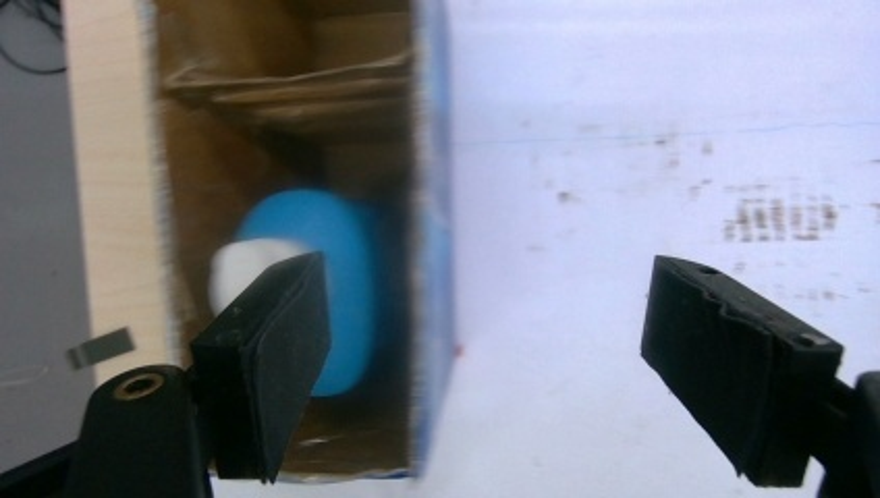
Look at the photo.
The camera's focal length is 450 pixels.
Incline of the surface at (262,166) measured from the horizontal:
86 deg
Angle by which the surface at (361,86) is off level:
88 deg
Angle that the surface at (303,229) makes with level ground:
20 deg
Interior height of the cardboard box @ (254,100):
16.7 centimeters
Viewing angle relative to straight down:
6 deg
